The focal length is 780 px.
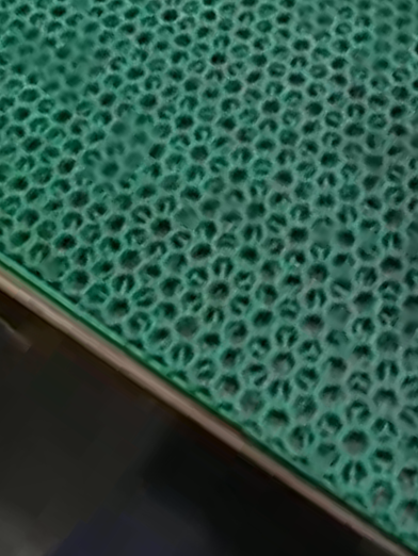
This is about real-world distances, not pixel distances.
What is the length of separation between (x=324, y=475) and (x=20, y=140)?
21.8 centimetres

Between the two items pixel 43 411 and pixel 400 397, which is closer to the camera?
pixel 400 397

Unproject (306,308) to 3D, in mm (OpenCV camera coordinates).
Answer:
(41, 13, 323)

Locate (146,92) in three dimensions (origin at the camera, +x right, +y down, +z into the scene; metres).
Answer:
(-0.031, -0.093, 0.390)

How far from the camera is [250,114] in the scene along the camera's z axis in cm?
37.5

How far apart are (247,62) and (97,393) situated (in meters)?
0.498

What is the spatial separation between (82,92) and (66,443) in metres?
0.489

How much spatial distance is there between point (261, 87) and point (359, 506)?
206 millimetres

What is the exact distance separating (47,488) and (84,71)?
0.512 m

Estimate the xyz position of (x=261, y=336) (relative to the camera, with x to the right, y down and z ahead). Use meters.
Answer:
(0.022, 0.024, 0.320)

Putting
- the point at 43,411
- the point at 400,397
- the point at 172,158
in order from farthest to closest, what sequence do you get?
1. the point at 43,411
2. the point at 172,158
3. the point at 400,397

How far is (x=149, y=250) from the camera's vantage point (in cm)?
34.6

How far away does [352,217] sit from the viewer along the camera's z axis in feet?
1.115

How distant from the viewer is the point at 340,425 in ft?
0.978

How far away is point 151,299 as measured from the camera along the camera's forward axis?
13.19 inches

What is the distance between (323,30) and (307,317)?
162 millimetres

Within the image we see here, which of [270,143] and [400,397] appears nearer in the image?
[400,397]

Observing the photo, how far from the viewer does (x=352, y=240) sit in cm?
33.5

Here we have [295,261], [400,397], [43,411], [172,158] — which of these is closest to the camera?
[400,397]

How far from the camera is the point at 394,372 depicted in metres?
0.305

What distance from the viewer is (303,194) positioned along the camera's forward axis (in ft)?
1.146

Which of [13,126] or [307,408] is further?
[13,126]

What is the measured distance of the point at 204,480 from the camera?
503 millimetres
